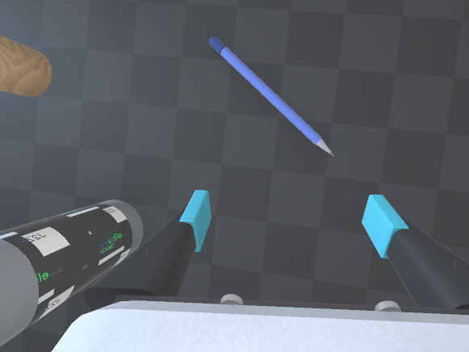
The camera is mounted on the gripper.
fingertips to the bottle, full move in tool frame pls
Left by 12.5 centimetres, down by 4.1 centimetres and back by 0.1 centimetres.
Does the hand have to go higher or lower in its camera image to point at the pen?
Up.
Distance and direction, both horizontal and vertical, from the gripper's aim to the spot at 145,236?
Left by 11.8 centimetres and down by 8.6 centimetres.
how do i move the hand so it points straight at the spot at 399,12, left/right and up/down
Right by 9.5 centimetres and up by 9.3 centimetres.
